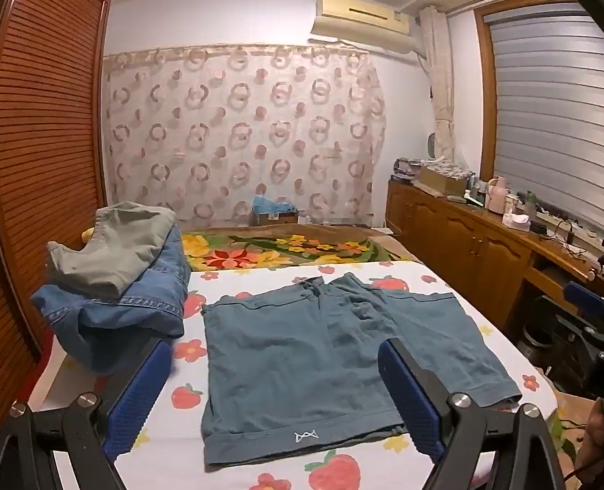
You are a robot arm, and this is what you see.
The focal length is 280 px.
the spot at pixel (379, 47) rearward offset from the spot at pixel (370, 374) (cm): 159
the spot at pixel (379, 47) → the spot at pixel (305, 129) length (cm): 102
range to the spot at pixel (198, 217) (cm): 209
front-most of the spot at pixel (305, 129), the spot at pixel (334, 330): spot at pixel (334, 330)
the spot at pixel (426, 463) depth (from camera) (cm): 18
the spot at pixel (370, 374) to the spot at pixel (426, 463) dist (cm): 13
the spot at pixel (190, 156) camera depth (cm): 193
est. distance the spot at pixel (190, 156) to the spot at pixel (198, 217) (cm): 49
